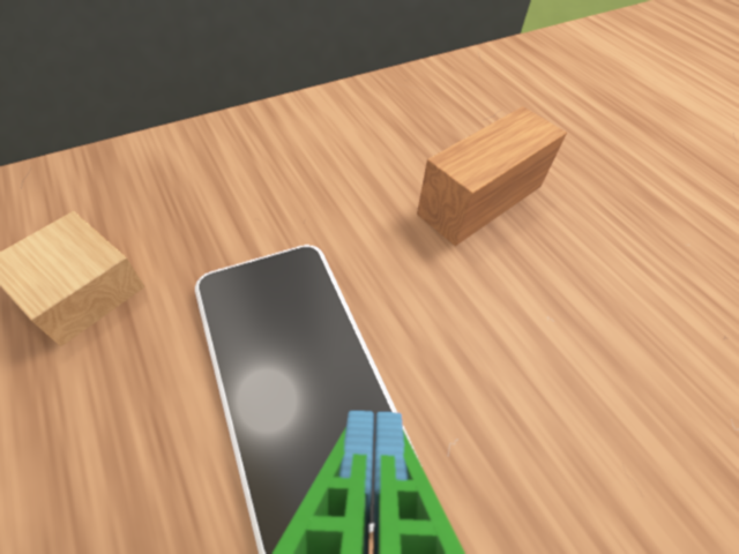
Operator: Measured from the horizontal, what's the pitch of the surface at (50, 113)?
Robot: Approx. 90 degrees.
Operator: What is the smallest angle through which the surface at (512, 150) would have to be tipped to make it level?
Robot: Approx. 0 degrees.
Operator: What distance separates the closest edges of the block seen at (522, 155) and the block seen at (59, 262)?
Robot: Approx. 15.8 cm.
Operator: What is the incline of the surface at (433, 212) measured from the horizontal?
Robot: Approx. 90 degrees.
